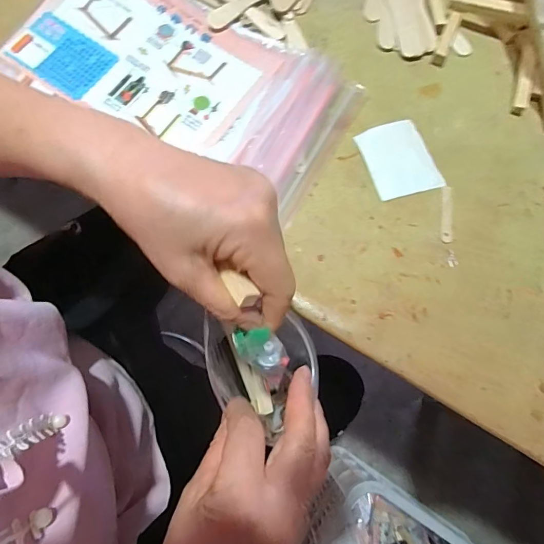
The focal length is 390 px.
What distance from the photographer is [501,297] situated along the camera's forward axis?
0.31 m

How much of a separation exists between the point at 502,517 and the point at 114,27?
122.4cm

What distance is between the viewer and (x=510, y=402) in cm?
28.2

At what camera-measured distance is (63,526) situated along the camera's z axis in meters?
0.23

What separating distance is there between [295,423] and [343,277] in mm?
120

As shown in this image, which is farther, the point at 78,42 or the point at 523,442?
the point at 78,42

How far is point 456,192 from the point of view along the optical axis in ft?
1.08

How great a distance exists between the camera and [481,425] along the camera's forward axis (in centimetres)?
27.9

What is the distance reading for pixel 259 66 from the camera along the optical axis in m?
0.35

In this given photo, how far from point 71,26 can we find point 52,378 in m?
0.30

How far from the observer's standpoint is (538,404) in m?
0.28

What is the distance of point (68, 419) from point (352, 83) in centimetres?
35.5

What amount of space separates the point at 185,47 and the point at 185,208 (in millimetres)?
235

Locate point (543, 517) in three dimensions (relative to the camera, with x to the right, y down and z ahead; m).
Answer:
(0.627, 0.566, 0.910)

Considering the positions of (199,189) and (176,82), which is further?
(176,82)

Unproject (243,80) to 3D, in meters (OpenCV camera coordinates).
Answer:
(-0.025, -0.167, 0.344)

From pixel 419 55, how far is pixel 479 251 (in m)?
0.19

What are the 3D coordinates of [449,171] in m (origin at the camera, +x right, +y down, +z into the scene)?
(0.151, -0.086, 0.336)

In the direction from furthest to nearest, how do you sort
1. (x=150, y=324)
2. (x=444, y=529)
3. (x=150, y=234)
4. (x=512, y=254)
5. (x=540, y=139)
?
(x=444, y=529) → (x=150, y=324) → (x=540, y=139) → (x=512, y=254) → (x=150, y=234)

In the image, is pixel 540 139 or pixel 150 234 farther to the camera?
pixel 540 139

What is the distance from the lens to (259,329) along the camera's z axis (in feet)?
0.77

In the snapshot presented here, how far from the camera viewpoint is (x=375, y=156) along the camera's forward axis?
33.4cm

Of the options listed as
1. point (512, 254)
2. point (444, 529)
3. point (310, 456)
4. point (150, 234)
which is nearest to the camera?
point (150, 234)
